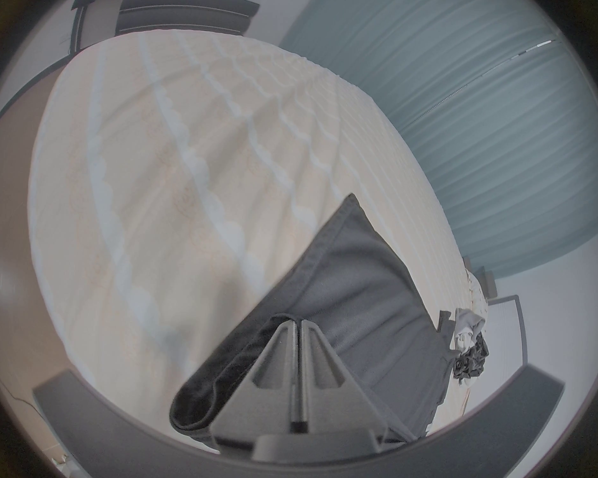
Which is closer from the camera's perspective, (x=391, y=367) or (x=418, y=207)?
(x=391, y=367)

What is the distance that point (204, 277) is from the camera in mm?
100

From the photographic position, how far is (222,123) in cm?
14.3

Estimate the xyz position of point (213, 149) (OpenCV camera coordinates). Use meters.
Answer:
(-0.077, -0.081, 0.127)

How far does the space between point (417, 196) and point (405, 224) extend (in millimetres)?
287

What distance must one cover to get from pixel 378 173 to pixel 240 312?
1.230 ft

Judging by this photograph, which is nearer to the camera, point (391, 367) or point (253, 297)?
point (253, 297)

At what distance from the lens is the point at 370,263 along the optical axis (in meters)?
0.199

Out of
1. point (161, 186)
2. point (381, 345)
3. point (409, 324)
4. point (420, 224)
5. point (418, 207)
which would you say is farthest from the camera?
point (418, 207)

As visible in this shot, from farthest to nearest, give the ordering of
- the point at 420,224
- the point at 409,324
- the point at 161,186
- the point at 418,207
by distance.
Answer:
the point at 418,207 → the point at 420,224 → the point at 409,324 → the point at 161,186

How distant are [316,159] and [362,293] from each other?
0.592ft

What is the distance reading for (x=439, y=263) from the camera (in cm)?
44.7

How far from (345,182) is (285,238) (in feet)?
0.488

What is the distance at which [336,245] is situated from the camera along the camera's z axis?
17.5 centimetres

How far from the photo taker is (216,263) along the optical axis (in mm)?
108

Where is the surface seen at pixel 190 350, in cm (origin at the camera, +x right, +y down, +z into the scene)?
(-6.8, 7.0, 8.0)

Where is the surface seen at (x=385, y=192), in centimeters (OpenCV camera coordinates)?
(18.5, -9.9, 32.1)

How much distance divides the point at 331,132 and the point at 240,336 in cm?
33.1

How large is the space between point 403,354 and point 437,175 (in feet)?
4.952

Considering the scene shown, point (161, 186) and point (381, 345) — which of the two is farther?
point (381, 345)

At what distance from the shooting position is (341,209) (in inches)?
8.01

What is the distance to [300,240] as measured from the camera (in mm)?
155

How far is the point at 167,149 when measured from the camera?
104mm
